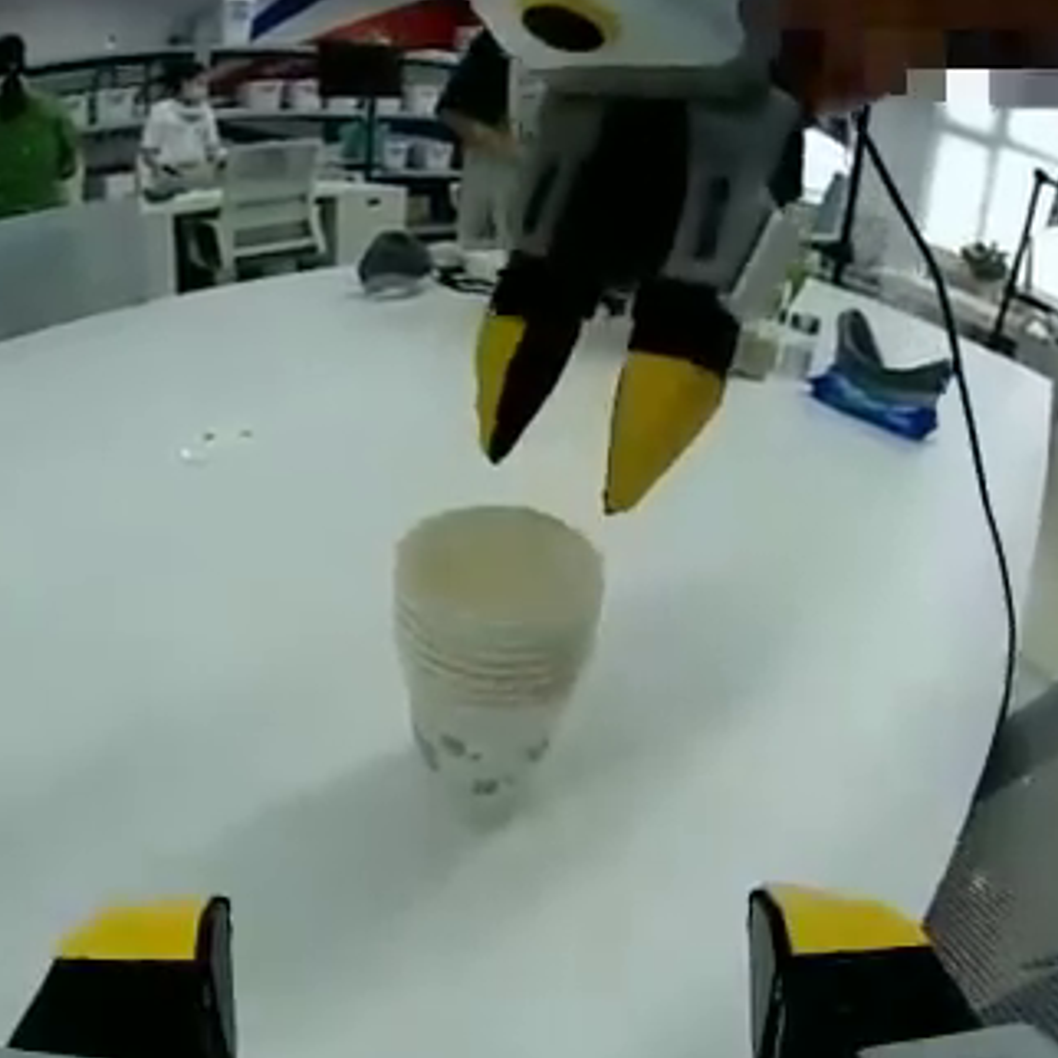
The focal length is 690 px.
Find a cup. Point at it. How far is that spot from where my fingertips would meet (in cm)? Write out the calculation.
Where the fingertips would meet: at (477, 843), depth ≈ 12.4 cm
Cup: at (494, 579), depth ≈ 24.6 cm
Ahead = object depth - fingertip depth = 24.6 - 12.4 = 12.2 cm
Right of the fingertips ≈ 0.4 cm
Down from the fingertips ≈ -4.9 cm
Distance = √(ahead² + right² + down²) = √(12.2² + 0.4² + (-4.9)²) = 13.2 cm
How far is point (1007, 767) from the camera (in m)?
0.341
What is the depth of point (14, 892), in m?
0.224
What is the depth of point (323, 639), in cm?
37.6
